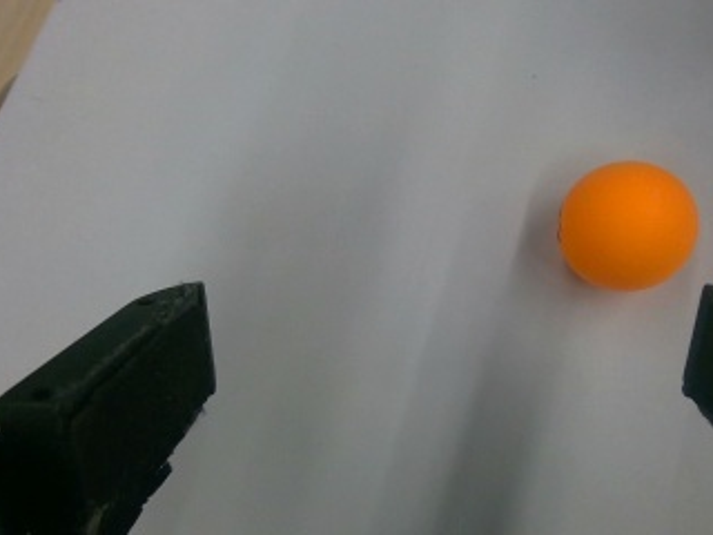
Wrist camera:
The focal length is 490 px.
what depth is the ball at
Roughly is fine. Answer: Somewhere near 0.13 metres.
What width must the gripper clear to close on the ball? Roughly is fine. Answer: roughly 0.04 metres
